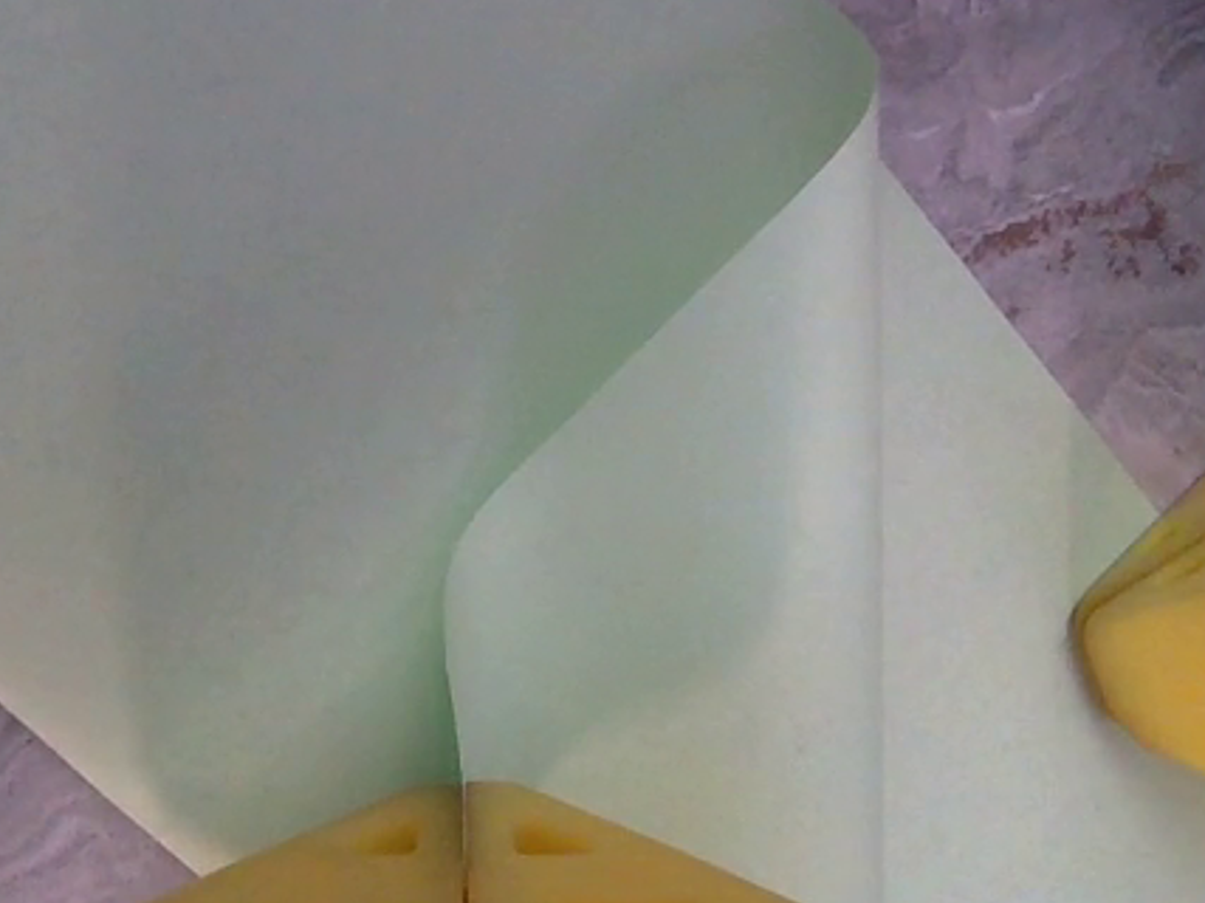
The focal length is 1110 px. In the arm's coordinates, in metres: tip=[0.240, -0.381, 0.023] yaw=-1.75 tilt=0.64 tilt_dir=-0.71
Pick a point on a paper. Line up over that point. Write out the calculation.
Paper: at (125, 179)
Where the gripper would land: (434, 832)
Error right in the image ~ -0.027 m
Error up in the image ~ 0.056 m
Image right, in the arm's axes = (cos(yaw), sin(yaw)) = (cos(-1.75), sin(-1.75)) = (-0.178, -0.984)
Image up, in the arm's axes = (-sin(yaw), cos(yaw)) = (0.984, -0.178)
Move = error right * image right + error up * image up = -0.027 * (-0.178, -0.984) + 0.056 * (0.984, -0.178) = (0.060, 0.017) m
New position = tip + move = (0.240, -0.381) + (0.060, 0.017) = (0.300, -0.364) m
Distance to move = sqrt(0.060**2 + 0.017**2) = 0.062 m
Lined up already (within 0.02 m)? 0.062 >= 0.02, so no
